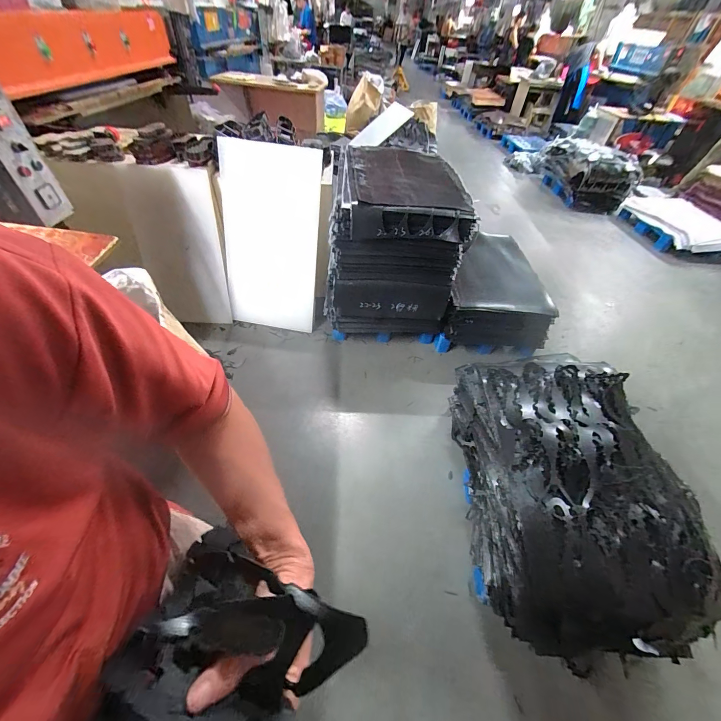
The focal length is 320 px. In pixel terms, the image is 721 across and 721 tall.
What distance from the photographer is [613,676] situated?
92.6cm

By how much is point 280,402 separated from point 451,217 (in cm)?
113.4

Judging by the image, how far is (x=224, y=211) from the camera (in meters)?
1.67

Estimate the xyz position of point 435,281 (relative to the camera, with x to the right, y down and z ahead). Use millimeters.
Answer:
(358, -374, 1510)

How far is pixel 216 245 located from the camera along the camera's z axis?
5.528 feet

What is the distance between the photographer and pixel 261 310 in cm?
185.4

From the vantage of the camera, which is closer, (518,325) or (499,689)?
(499,689)

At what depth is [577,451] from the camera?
1.02 metres

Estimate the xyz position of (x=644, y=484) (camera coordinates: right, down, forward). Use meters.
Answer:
(0.862, 0.376, 0.963)

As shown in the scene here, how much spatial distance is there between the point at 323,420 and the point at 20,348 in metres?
1.39

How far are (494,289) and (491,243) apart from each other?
1.325ft

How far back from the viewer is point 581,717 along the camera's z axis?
86.6 cm

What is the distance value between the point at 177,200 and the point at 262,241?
436 millimetres

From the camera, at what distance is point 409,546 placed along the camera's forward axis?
121.1cm

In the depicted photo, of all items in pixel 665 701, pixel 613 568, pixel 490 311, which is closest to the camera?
pixel 613 568

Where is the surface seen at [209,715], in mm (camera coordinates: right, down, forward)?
(-107, 252, 225)

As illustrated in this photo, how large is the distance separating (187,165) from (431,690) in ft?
7.38

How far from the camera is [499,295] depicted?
1.74 m

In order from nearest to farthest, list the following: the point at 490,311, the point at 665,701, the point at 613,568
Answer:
1. the point at 613,568
2. the point at 665,701
3. the point at 490,311

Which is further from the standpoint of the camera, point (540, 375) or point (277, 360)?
point (277, 360)

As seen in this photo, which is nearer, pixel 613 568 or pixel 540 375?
pixel 613 568

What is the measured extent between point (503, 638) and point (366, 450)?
76.9 cm

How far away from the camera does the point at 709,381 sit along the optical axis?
1.75 meters
